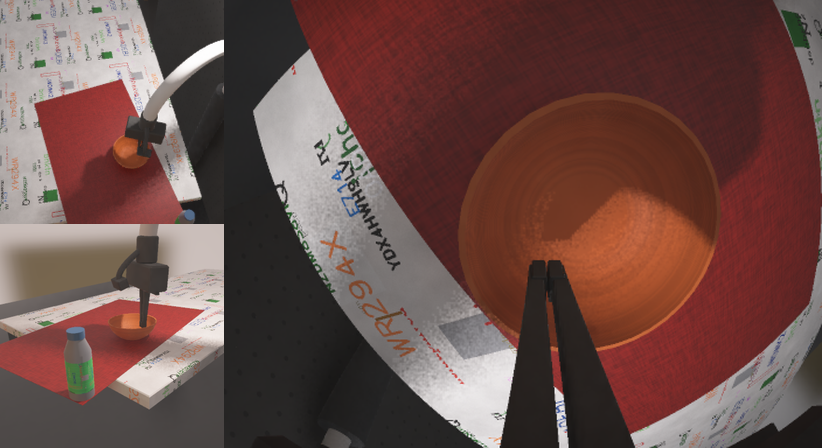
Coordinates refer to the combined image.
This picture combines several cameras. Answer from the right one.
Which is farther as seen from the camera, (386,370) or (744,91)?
(386,370)

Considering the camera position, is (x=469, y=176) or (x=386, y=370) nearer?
(x=469, y=176)

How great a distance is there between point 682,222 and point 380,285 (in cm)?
20.4

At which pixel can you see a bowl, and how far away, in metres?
(592, 215), 0.149 metres

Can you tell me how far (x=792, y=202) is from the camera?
0.155 m

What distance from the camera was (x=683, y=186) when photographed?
0.121 meters

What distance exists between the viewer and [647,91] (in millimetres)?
129

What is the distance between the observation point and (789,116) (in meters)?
0.128

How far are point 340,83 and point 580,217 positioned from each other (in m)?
0.175

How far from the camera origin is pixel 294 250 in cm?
38.2

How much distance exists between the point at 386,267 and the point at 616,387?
23.9 cm

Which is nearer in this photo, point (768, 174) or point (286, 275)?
point (768, 174)

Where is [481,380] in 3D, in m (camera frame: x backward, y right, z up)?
(-0.202, -0.037, -0.141)

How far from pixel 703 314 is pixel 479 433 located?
28.3 centimetres

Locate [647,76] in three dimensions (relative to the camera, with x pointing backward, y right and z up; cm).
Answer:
(-12.5, 7.5, 8.9)

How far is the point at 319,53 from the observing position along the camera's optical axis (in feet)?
0.358

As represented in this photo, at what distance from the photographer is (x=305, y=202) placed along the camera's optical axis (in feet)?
0.471

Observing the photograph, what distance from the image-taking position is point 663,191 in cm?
13.3
